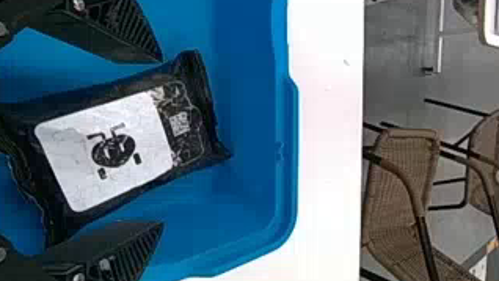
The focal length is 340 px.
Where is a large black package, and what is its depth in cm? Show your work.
Position in the image: (99, 142)
Edges: (95, 87), (128, 202)
Size in pixels = √((128 - 95)² + (202 - 87)²) = 120 px
Physical size ≈ 7.2 cm
Depth = focal length · physical size / size in pixels = 340 · 7.2 / 120 = 20.4 cm
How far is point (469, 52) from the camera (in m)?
2.397
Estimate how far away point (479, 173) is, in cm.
121.6
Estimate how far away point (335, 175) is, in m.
0.400
